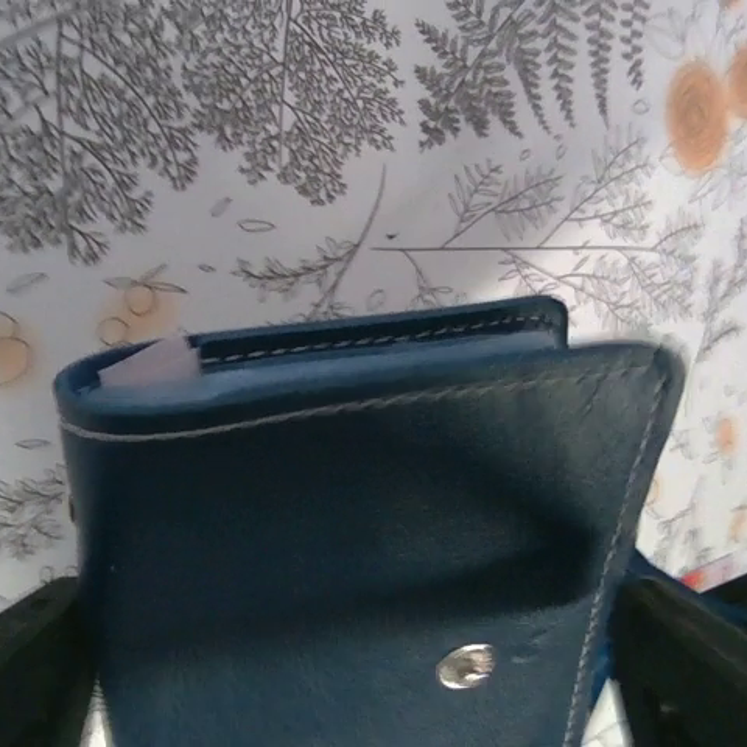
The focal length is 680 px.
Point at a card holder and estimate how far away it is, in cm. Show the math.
Location: (358, 498)
Endpoints: (78, 522), (635, 522)
Apparent size = 635 - 78 = 557 px
True size ≈ 7.5 cm
Depth = focal length · true size / apparent size = 680 · 7.5 / 557 = 9.2 cm
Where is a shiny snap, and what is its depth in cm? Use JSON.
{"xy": [464, 669], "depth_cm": 10.0}
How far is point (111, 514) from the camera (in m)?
0.08
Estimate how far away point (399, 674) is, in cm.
9.8
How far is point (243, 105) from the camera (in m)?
0.15
